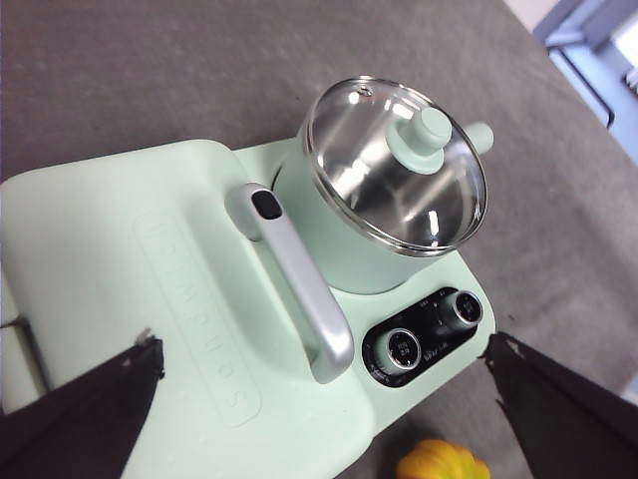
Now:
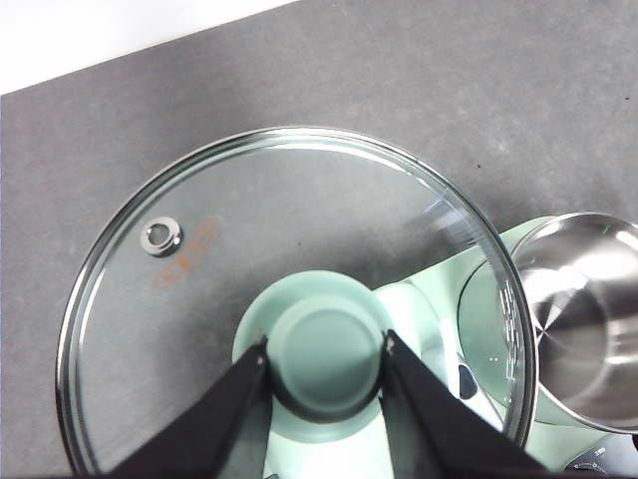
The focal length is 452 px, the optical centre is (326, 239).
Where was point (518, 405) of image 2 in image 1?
moved
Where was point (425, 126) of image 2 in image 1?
[247, 55]
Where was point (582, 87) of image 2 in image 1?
[386, 59]
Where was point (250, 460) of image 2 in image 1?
on the gripper
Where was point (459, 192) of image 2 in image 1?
moved
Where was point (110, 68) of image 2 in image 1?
out of view
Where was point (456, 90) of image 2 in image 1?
[278, 34]
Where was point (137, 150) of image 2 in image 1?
out of view
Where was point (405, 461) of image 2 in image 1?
on the gripper
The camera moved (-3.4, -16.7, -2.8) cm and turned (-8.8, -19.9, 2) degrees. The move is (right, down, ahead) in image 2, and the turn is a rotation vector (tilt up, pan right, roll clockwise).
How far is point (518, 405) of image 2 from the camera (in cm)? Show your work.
Same point in image 1: it moved, so can't triangulate
Estimated depth: about 15.4 cm
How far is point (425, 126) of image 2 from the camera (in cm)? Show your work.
Same point in image 1: (247, 55)
Lens distortion: small
With the camera's turn undone = (247, 55) rotated by (8.8, 19.9, -2) degrees = (398, -32)
Disparity in y = -32 - 126 = -158 px
Pixels from centre = -32 - 239 = -271 px
Depth = (focal length * move down - pixels from centre * move ahead) / disparity = (452 * (-16.7) - (-271) * (-2.8)) / (-158) = (-7548.4 - 758.8) / (-158) = -8307.2 / (-158) = 52.6 cm
